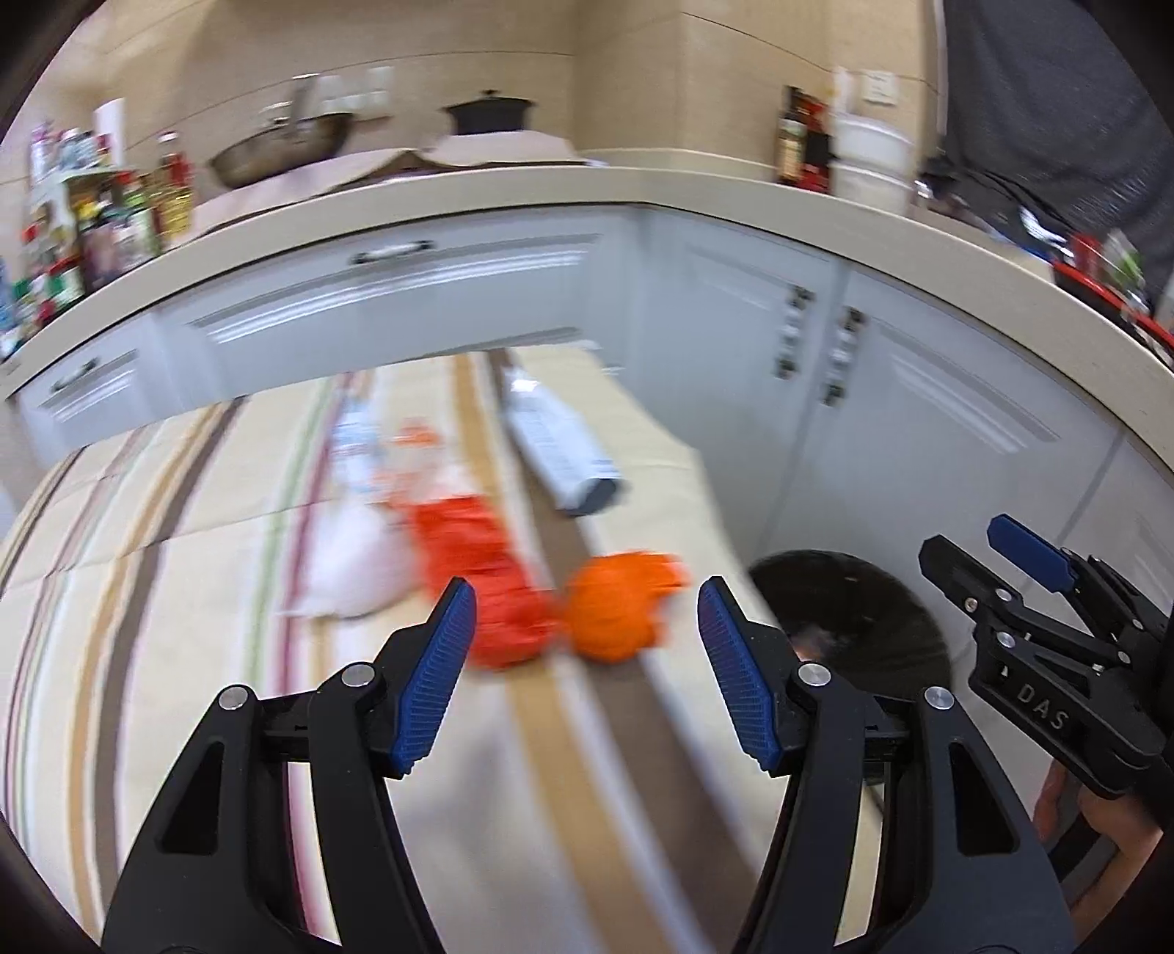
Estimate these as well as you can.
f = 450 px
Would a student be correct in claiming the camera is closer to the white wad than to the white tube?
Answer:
yes
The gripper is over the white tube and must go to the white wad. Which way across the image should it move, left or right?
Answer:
left
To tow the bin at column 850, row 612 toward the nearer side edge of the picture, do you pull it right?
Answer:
yes
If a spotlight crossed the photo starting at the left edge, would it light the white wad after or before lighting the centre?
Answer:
before
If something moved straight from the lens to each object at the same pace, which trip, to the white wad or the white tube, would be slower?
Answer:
the white tube
